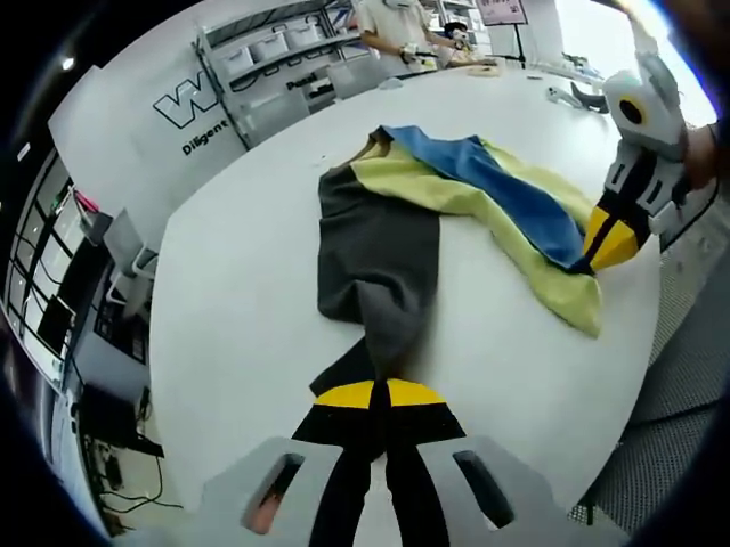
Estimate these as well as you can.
[request] How far into the scene is point column 416, row 391, counting from the camera? Use a full sentence.
[reply] Seen from the camera, point column 416, row 391 lies at a depth of 0.094 metres.
[request] How far into the scene is the white desk located at column 227, row 319, counting from the camera? Use a full sentence.
[reply] Seen from the camera, the white desk located at column 227, row 319 lies at a depth of 0.248 metres.
[request] How far into the scene is point column 208, row 385, counting from the camera? Use a full sentence.
[reply] Seen from the camera, point column 208, row 385 lies at a depth of 0.197 metres.
[request] How far into the scene is point column 274, row 442, counting from the camera? Use a full sentence.
[reply] Seen from the camera, point column 274, row 442 lies at a depth of 0.053 metres.
[request] How far into the scene is point column 275, row 291, counting from the camera? Use a full sentence.
[reply] Seen from the camera, point column 275, row 291 lies at a depth of 0.252 metres.
[request] How far into the scene is point column 262, row 324, counting from the camera? Use a full sentence.
[reply] Seen from the camera, point column 262, row 324 lies at a depth of 0.228 metres.
[request] Please compare point column 259, row 133 and point column 329, row 122 and say which is nearer to the camera. Use a full sentence.
[reply] When point column 259, row 133 and point column 329, row 122 are compared by distance to the camera, the closer is point column 329, row 122.
[request] distance from point column 208, row 385 to the white desk located at column 227, row 319? Use a full sentence.
[reply] distance from point column 208, row 385 to the white desk located at column 227, row 319 is roughly 0.084 metres
